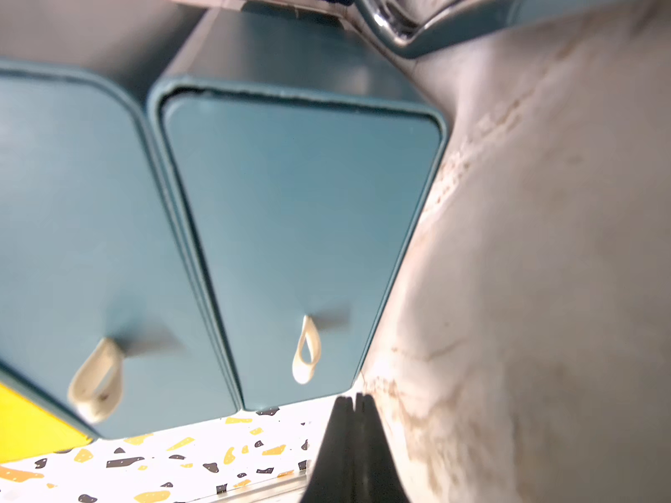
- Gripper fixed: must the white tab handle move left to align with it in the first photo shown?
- No
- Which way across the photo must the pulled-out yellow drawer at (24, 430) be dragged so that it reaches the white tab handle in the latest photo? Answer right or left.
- Right
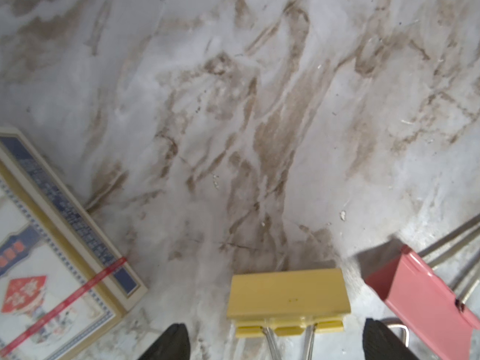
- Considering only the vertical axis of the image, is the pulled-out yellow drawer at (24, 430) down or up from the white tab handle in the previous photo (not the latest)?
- Down
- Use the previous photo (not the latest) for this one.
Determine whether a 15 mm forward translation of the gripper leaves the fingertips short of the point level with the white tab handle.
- Yes
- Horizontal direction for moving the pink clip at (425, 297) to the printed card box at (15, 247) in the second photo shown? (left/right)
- Left
